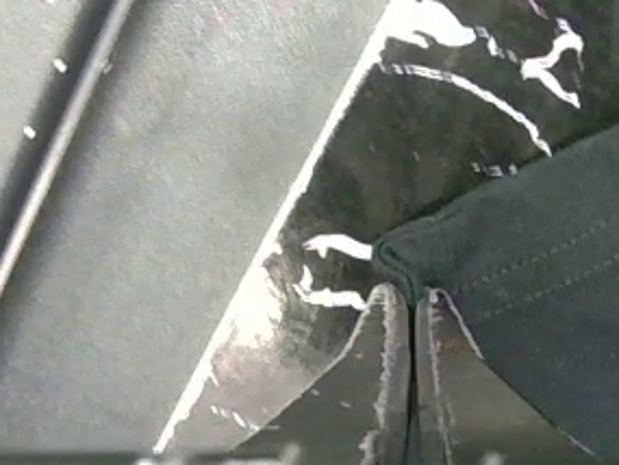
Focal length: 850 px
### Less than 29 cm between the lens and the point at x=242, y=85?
yep

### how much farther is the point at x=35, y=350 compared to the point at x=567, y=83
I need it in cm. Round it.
approximately 3 cm

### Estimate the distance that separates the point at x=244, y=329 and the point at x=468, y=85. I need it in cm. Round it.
approximately 6 cm

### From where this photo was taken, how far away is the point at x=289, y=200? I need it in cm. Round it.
approximately 15 cm

